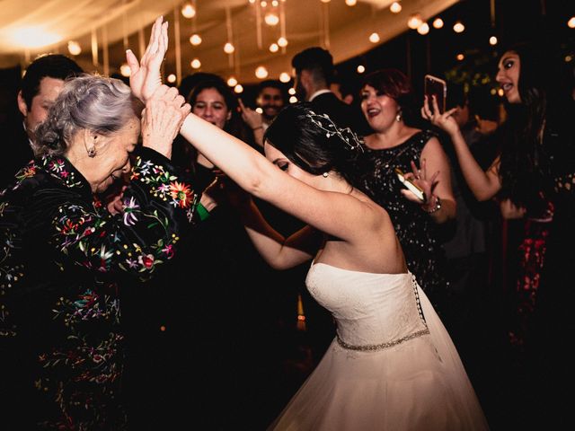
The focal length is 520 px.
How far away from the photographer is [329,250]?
180cm

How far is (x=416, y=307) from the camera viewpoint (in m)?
1.83

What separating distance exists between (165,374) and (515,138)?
225 cm

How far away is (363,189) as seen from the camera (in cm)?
279

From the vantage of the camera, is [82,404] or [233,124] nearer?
[82,404]

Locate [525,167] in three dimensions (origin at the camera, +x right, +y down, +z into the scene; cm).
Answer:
(129, -26, 283)

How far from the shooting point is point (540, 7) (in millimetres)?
6152

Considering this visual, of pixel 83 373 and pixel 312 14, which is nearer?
pixel 83 373

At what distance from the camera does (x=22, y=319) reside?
4.60ft

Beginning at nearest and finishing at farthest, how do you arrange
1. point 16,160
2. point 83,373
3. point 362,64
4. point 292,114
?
point 83,373, point 292,114, point 16,160, point 362,64

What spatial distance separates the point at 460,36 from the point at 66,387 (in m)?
7.58

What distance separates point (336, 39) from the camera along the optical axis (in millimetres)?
7449

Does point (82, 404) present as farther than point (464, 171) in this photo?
No

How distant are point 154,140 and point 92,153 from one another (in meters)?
0.32

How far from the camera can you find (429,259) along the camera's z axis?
2820 mm

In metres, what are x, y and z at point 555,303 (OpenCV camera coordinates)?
(1.32, 0.43, 2.55)

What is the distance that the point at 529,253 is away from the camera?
9.53ft

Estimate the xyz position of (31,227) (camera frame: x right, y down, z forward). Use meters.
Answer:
(-0.65, 0.03, 1.31)

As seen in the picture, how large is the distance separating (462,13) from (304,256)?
631 centimetres

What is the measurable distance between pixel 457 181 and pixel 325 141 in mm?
2145

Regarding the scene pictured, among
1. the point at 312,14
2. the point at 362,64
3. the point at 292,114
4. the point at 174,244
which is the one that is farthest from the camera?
the point at 362,64

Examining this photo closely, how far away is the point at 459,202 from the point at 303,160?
220 cm

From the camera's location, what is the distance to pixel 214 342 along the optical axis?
2.40 metres
